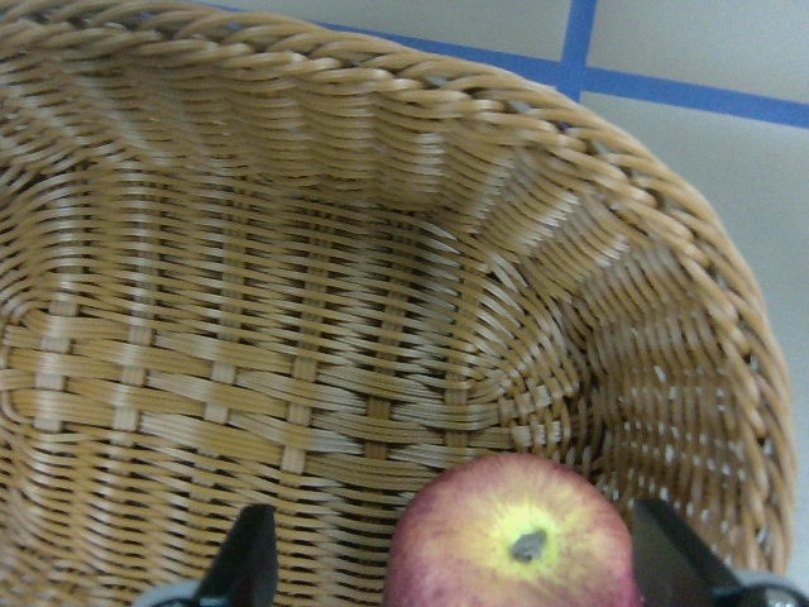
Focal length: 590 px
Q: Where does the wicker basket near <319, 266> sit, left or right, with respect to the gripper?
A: left
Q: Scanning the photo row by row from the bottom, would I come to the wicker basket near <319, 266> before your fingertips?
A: no
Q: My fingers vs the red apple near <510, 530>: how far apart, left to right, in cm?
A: right by 1.9 cm
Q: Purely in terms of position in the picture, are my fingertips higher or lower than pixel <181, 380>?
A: lower
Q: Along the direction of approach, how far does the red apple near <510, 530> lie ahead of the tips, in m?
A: 0.016 m
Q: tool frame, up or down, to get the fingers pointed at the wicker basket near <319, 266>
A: up
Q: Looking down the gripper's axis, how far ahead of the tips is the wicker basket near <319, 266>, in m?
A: 0.075 m
